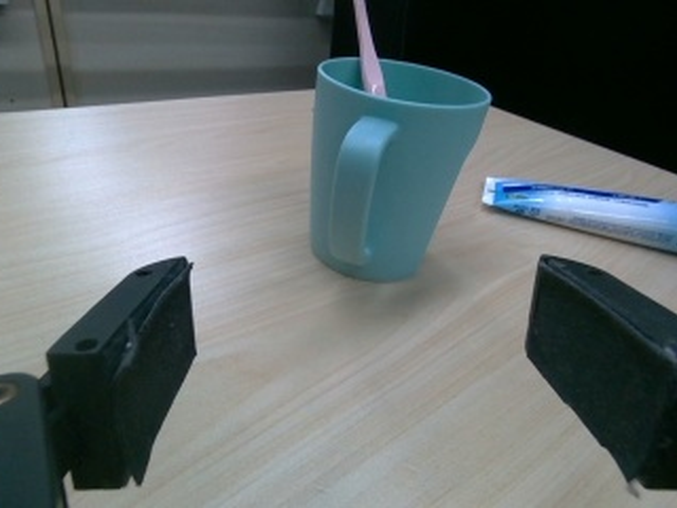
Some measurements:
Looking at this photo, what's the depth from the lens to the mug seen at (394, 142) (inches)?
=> 7.8
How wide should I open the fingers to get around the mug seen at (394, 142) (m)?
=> 0.071
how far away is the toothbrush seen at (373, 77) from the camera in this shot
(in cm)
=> 24.3
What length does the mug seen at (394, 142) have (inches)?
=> 4.9
